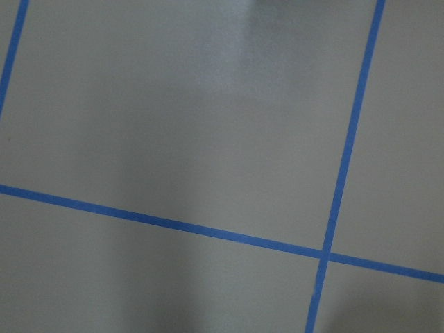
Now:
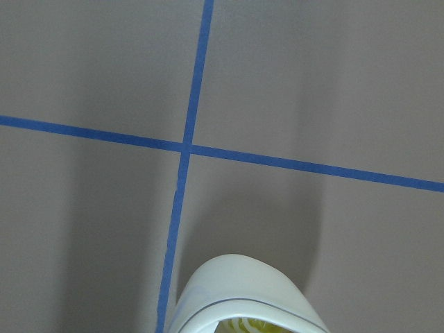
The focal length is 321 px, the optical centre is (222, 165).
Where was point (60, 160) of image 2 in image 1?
[209, 261]
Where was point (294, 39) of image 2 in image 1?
[427, 161]
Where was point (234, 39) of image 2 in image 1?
[374, 159]
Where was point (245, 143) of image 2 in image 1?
[379, 253]
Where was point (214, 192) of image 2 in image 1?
[349, 298]
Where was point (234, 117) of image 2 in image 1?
[370, 229]
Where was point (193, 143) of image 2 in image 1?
[332, 251]
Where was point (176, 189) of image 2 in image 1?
[314, 293]
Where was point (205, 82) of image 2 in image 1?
[346, 197]
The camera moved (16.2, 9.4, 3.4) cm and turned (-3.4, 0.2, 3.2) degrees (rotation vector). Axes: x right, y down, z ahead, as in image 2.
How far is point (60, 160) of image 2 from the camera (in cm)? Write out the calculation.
In image 1: (209, 261)
Lens distortion: small
Without the rotation = (209, 261) rotated by (3.4, -0.2, -3.2) degrees = (213, 241)
Parallax in x = 213 - 60 = 153 px
Pixels from centre = 213 - 222 = -9 px
Depth = (focal length * move right - pixels from centre * move ahead) / parallax = (321 * 16.2 - (-9) * 3.4) / 153 = (5200.2 - (-30.6)) / 153 = 5230.8 / 153 = 34.2 cm
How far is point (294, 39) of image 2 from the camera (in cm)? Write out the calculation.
In image 1: (427, 161)
Lens distortion: small
Without the rotation = (427, 161) rotated by (3.4, -0.2, -3.2) degrees = (425, 131)
Parallax in x = 425 - 294 = 131 px
Pixels from centre = 425 - 222 = 203 px
Depth = (focal length * move right - pixels from centre * move ahead) / parallax = (321 * 16.2 - 203 * 3.4) / 131 = (5200.2 - 690.2) / 131 = 4510 / 131 = 34.4 cm
